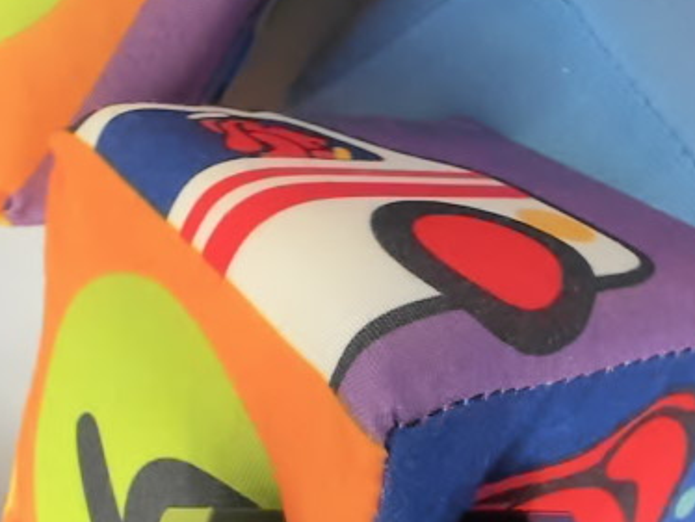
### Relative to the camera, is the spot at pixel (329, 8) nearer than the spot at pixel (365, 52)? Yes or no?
No

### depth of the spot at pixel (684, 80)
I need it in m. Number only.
0.160

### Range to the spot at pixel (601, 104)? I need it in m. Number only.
0.156

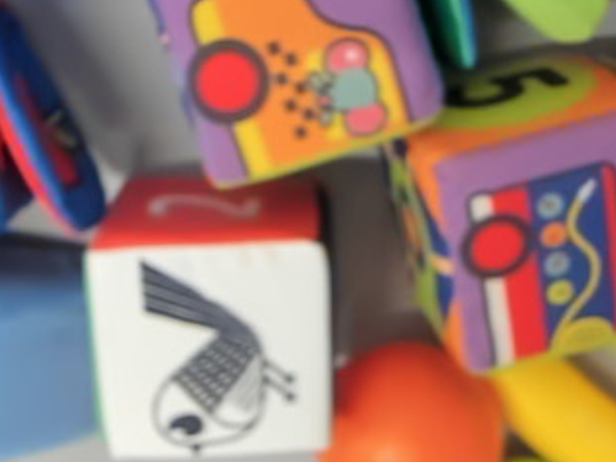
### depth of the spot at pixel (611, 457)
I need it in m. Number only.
0.390

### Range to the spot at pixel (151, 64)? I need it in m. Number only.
0.377

